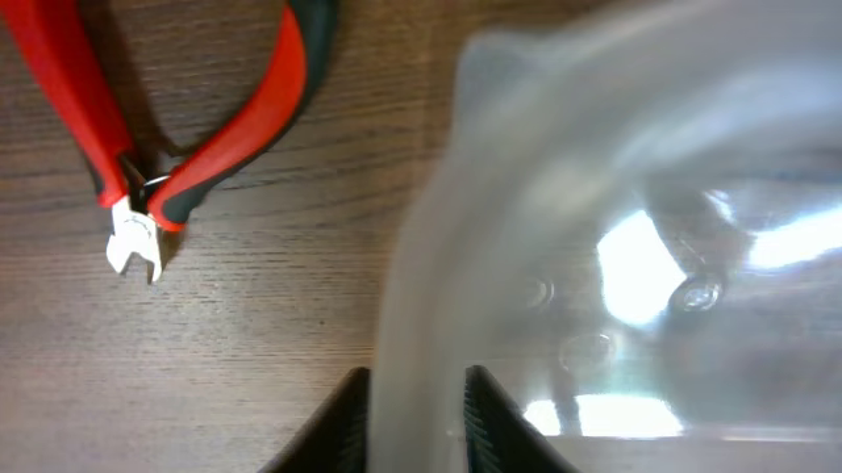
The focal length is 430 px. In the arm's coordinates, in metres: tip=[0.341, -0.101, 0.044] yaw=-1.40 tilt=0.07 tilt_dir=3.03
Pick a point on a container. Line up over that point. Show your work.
Container: pixel (619, 263)
Going straight down, the gripper lands at: (424, 256)
Error right in the image ≈ 0.066 m
Error up in the image ≈ -0.002 m
Image right, in the arm's axes = (cos(yaw), sin(yaw)) = (cos(-1.40), sin(-1.40)) = (0.170, -0.985)
Image up, in the arm's axes = (-sin(yaw), cos(yaw)) = (0.985, 0.170)
Move = error right * image right + error up * image up = 0.066 * (0.170, -0.985) + (-0.002) * (0.985, 0.170) = (0.009, -0.065) m
Goal = tip + move = (0.341, -0.101) + (0.009, -0.065) = (0.350, -0.166) m
Length of the move = sqrt(0.009^2 + (-0.065)^2) = 0.066 m
Already lined up (within 0.02 m)? 0.066 >= 0.02, so no
